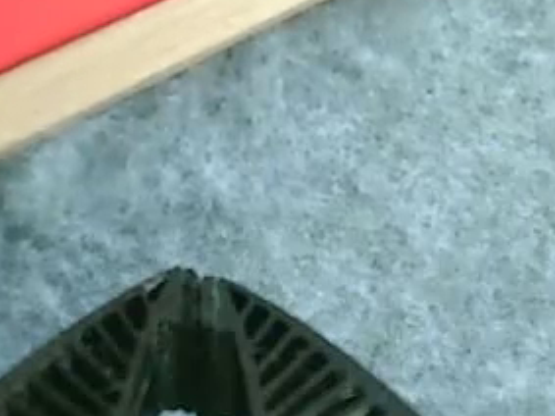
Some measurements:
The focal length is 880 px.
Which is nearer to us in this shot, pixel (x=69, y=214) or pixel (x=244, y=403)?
pixel (x=244, y=403)
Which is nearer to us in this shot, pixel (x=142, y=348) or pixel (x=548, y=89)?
pixel (x=142, y=348)
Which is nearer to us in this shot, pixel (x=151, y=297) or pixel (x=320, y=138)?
pixel (x=151, y=297)
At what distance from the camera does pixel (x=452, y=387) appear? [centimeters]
15 cm
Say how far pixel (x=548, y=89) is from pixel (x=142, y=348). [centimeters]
9 cm
